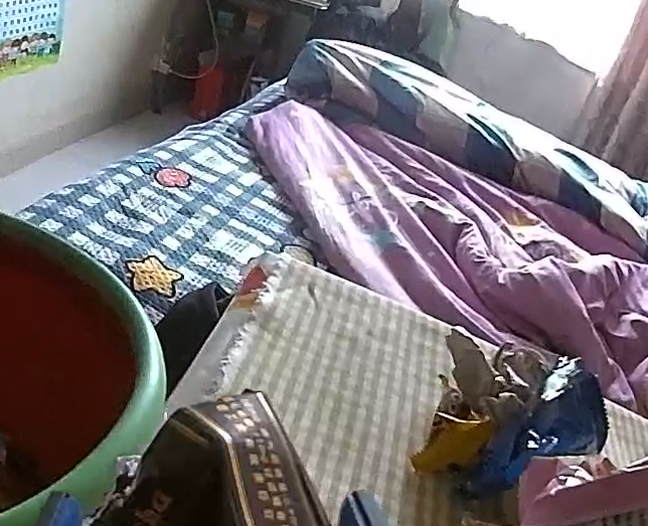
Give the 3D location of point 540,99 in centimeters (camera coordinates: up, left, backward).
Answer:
(78.9, -104.1, -275.4)

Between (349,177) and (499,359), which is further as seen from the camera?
(349,177)

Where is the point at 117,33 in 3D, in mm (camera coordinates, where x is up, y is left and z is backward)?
(958, 796, -2310)

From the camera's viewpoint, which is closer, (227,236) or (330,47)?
(227,236)

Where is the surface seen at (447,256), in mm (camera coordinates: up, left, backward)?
(16, -250, -1242)

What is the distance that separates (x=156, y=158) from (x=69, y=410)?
1.025m

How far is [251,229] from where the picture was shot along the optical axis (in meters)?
1.194

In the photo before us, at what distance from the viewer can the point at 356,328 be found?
0.434 metres

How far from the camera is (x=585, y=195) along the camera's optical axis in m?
1.636

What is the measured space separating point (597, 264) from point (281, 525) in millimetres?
1266

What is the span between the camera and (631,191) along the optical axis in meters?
1.781

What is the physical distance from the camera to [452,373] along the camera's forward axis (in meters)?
0.402

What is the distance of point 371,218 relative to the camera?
1.310 meters

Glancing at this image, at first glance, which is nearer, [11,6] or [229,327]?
[229,327]

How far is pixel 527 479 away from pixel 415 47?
107.26 inches

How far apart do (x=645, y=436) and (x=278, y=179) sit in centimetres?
106.3

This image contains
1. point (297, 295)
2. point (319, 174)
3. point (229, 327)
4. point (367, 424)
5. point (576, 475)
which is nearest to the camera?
point (576, 475)

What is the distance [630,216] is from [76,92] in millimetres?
1981

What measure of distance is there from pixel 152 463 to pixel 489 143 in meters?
1.714

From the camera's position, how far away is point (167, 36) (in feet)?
8.922

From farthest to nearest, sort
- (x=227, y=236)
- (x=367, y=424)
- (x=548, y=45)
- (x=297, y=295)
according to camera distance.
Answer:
1. (x=548, y=45)
2. (x=227, y=236)
3. (x=297, y=295)
4. (x=367, y=424)

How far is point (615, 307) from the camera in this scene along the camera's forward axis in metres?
1.196

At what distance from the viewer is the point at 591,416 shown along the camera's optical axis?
345mm
